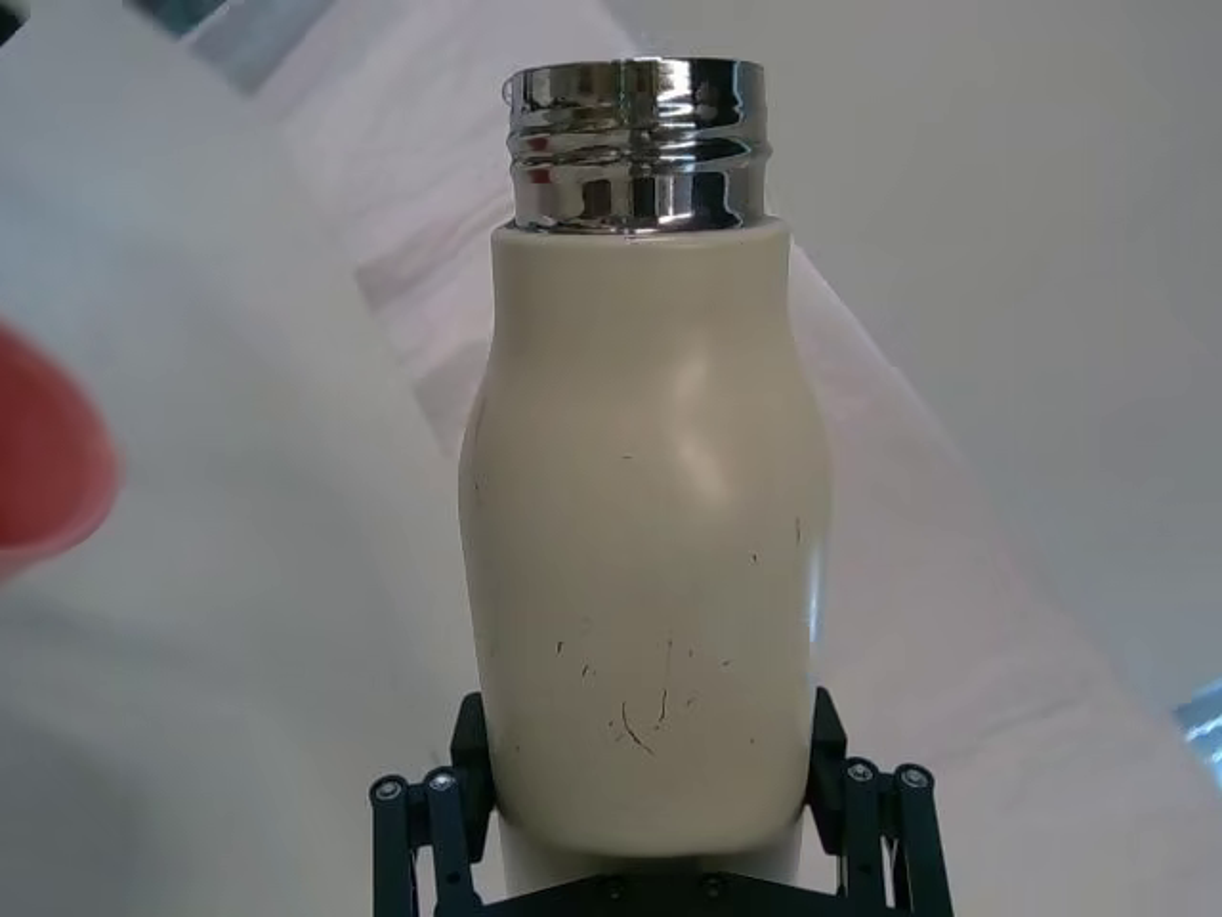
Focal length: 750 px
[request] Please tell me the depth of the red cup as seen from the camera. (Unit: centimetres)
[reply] 16.6 cm
